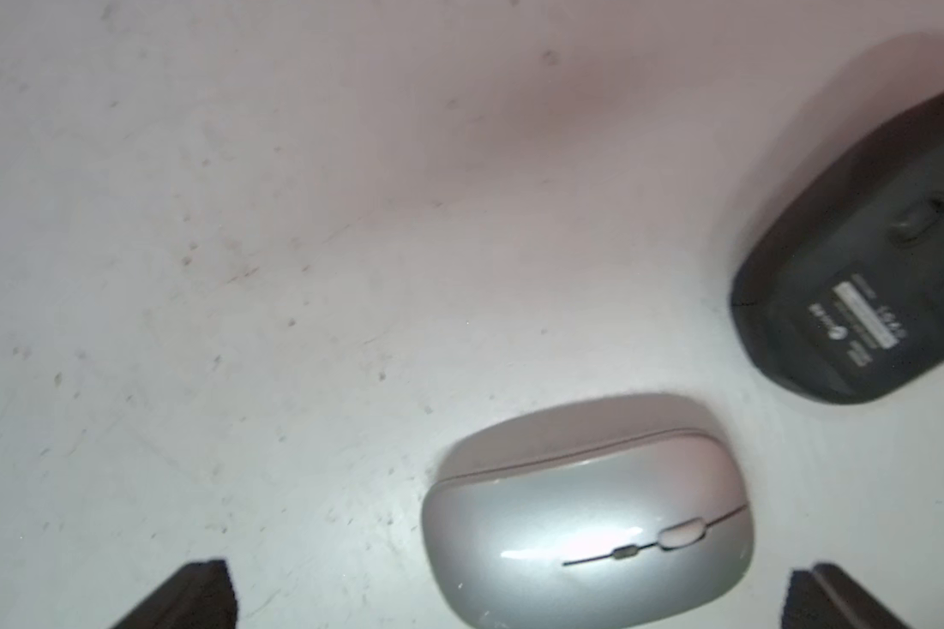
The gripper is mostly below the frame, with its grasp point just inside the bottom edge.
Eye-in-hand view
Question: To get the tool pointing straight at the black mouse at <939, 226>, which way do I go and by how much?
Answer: 10.8 cm right and 3.0 cm up, then it's aligned.

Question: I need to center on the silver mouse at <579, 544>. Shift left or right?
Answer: Easy: right.

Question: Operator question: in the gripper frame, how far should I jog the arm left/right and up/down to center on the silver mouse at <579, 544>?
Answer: To center the silver mouse at <579, 544> on the tool axis, the gripper moves 1.8 cm right and 7.0 cm down.

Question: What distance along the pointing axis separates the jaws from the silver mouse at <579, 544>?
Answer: Something like 6.8 cm.

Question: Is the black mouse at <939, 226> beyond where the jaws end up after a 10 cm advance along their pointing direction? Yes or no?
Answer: no

